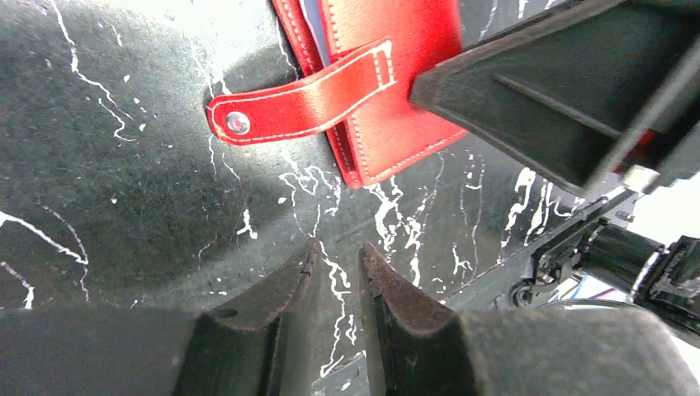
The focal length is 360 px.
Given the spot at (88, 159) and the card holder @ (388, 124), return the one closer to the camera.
The spot at (88, 159)
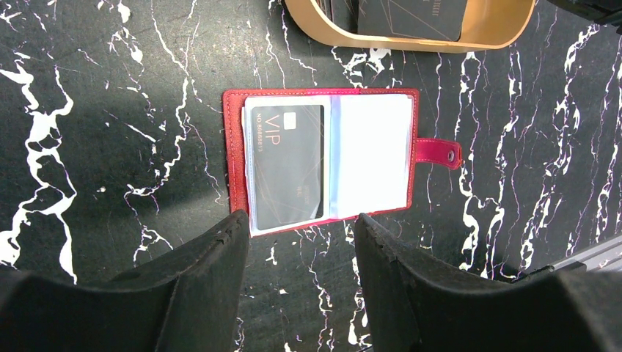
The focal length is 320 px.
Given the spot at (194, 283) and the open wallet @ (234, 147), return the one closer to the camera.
The spot at (194, 283)
